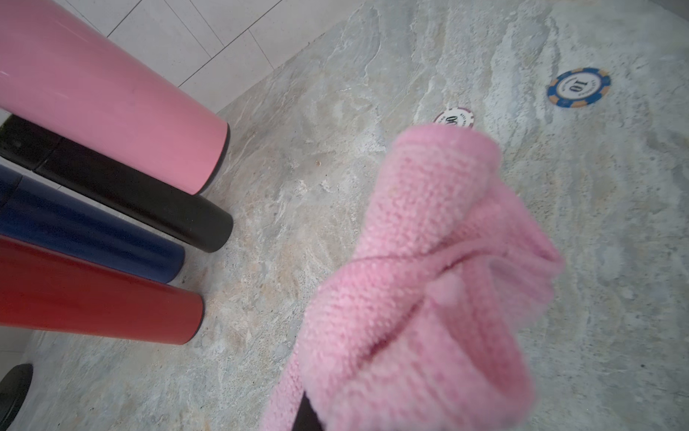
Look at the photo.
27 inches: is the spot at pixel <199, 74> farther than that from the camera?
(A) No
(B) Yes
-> A
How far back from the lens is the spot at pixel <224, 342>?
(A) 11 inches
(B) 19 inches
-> A
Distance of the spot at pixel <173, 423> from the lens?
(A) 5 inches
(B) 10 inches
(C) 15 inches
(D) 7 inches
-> B
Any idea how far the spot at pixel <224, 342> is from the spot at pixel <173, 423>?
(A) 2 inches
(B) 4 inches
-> B
